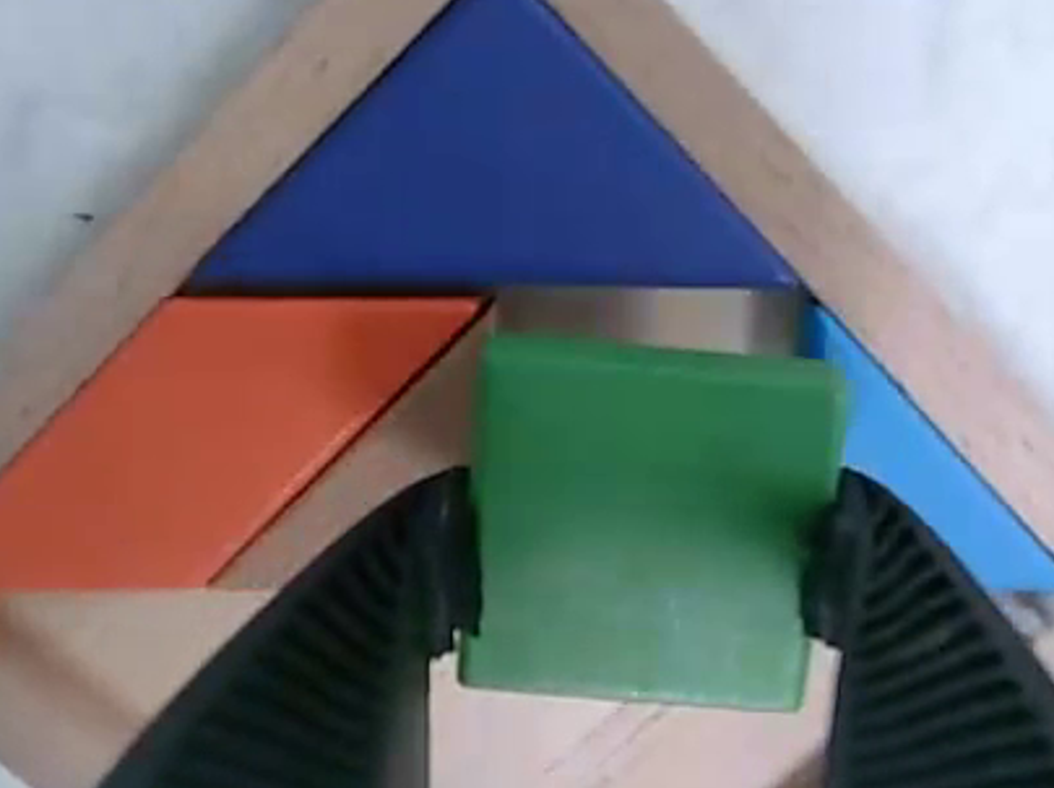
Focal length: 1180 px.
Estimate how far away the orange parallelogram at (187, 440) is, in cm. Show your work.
Real span ~ 2.7 cm
Opposite edges: (108, 359), (269, 525)
Span in pixels = sqrt((269 - 108)**2 + (525 - 359)**2) = 231 px
Depth = focal length * real span / span in pixels = 1180 * 2.7 / 231 = 13.8 cm
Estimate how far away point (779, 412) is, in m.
0.122
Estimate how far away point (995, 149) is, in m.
0.152
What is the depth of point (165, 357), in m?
0.140
